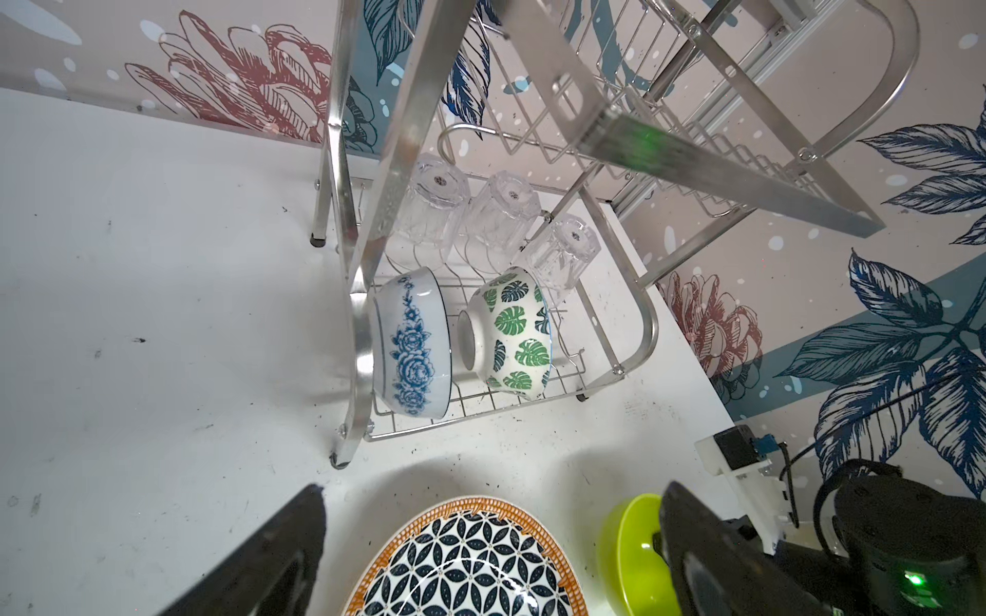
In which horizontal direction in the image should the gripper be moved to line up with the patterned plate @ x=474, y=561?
left
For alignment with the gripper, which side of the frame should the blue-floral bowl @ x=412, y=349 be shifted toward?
right
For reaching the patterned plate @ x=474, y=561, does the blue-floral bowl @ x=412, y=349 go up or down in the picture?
down
